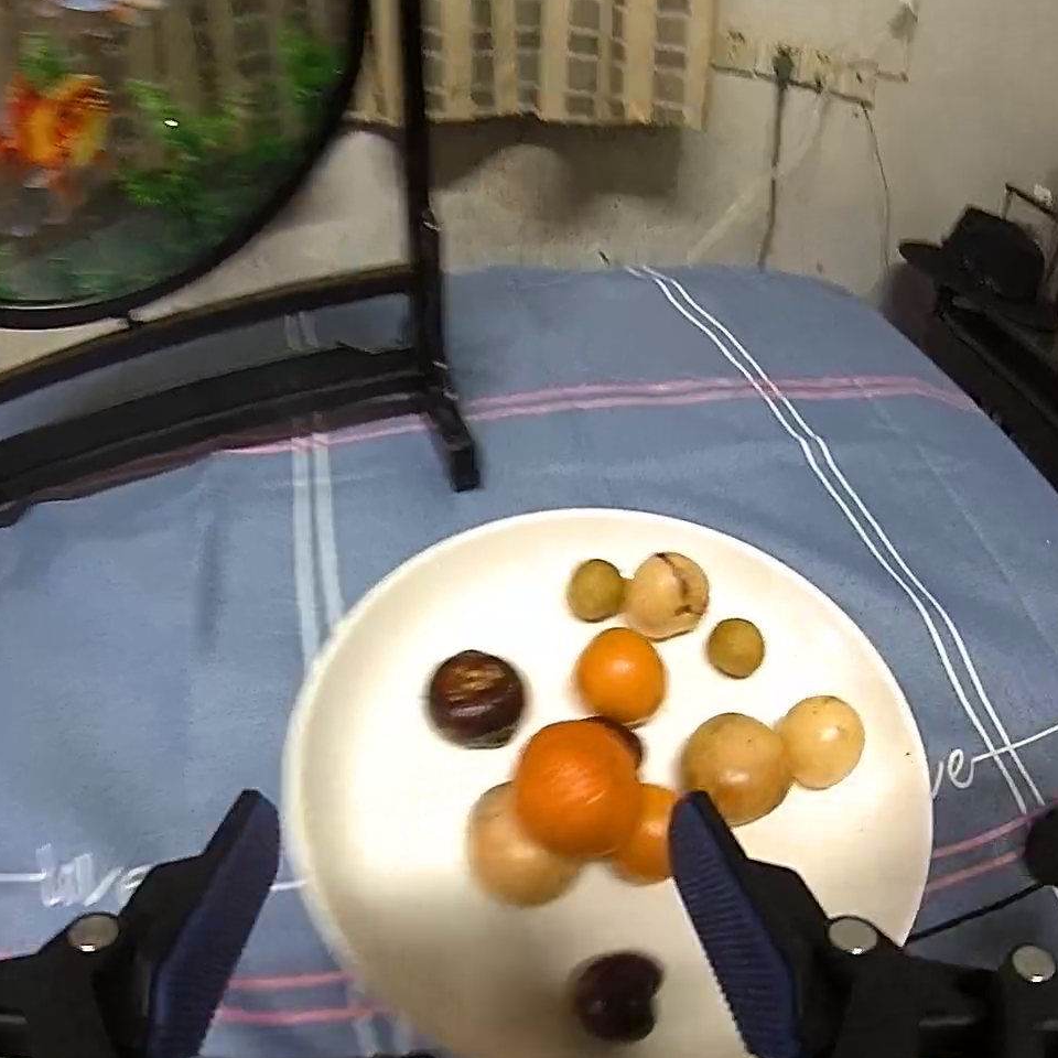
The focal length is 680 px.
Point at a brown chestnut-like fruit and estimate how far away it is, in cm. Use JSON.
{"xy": [473, 691], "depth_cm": 26.1}
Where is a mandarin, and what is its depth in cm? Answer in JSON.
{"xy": [578, 790], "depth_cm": 19.2}
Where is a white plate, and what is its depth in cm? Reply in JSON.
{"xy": [381, 796], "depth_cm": 25.1}
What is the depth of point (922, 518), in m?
0.34
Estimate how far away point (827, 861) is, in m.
0.23
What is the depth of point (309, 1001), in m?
0.21
